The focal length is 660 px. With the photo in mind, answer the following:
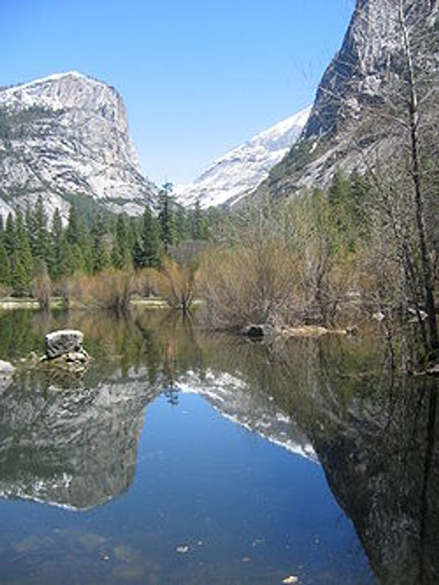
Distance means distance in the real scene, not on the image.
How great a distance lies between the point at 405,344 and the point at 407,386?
248 inches

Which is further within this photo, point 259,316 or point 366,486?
point 259,316

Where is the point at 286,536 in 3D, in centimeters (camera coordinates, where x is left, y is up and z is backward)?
(-81, -291, -786)

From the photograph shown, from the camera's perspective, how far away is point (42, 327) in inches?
1698

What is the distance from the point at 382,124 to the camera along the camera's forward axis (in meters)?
17.7

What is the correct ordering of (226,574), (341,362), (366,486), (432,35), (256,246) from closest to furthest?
(226,574) < (366,486) < (432,35) < (341,362) < (256,246)

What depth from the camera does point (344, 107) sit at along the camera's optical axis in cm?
1792

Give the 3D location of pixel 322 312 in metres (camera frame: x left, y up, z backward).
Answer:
(-5.77, -1.12, -36.66)

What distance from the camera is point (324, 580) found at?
6.56 m

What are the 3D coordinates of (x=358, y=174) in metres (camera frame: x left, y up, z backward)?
(-12.66, 10.74, -59.62)

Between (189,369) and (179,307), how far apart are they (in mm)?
38675

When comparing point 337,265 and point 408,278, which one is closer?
point 408,278

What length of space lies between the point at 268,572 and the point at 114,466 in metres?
4.92

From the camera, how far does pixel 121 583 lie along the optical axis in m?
6.64

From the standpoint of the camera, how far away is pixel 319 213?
40.5m

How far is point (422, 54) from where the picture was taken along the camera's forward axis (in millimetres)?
17016

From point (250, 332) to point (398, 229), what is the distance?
58.4 ft

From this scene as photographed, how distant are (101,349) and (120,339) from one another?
5.27 meters

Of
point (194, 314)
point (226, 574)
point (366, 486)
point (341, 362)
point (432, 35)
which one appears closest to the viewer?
point (226, 574)

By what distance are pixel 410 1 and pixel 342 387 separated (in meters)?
10.7

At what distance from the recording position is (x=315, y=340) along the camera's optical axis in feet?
101

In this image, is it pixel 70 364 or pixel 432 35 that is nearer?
pixel 432 35

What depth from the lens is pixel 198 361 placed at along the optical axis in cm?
2458
